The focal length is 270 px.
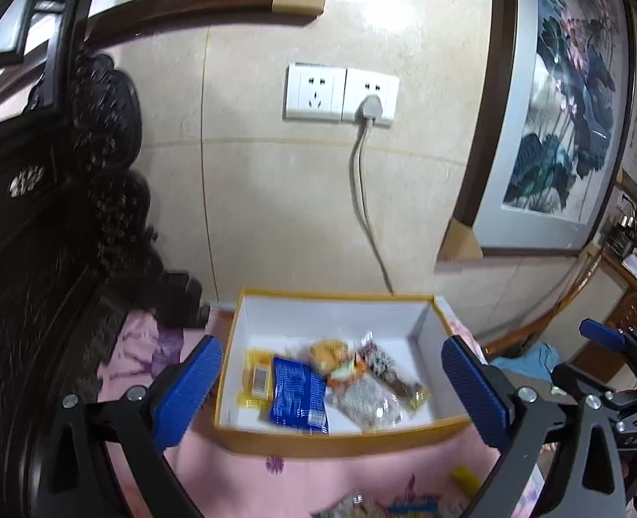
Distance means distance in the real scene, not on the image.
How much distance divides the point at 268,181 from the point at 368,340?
32.8cm

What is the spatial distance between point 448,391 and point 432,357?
7.8cm

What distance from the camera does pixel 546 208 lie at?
19.67 inches

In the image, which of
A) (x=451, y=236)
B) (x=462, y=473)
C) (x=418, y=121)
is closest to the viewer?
(x=462, y=473)

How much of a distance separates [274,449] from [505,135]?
621mm

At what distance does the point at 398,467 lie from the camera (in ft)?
0.967

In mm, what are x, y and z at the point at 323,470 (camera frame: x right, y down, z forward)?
(3, 291, 292)

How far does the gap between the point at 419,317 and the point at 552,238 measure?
0.517 m

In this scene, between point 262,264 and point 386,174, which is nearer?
point 386,174

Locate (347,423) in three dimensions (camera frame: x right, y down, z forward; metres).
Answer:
(0.042, 0.249, 0.357)

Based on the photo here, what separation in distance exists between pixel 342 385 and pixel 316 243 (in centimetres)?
25.7

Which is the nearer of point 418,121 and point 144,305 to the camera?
point 418,121

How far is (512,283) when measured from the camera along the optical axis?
2.223ft

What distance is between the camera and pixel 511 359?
75.1 cm

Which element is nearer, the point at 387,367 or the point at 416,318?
the point at 387,367

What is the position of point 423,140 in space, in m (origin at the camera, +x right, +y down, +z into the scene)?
(0.180, -0.206, 0.417)

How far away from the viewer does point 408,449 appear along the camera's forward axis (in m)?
0.308

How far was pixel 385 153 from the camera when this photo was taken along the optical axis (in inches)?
16.73

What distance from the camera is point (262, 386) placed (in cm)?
36.3

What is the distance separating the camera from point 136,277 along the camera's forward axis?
0.396 meters

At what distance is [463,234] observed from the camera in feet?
1.597

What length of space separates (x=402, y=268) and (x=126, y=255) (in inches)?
21.27

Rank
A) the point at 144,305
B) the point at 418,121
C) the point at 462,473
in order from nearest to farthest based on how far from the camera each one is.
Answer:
1. the point at 462,473
2. the point at 418,121
3. the point at 144,305
